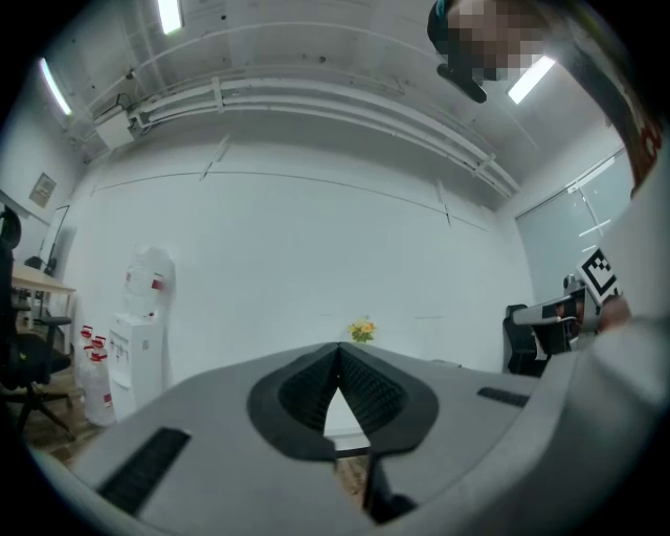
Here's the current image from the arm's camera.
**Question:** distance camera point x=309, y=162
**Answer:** Depth: 112.7 cm.

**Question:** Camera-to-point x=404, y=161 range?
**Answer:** That's 139.3 cm.

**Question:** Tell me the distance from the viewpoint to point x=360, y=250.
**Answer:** Around 102.1 cm.

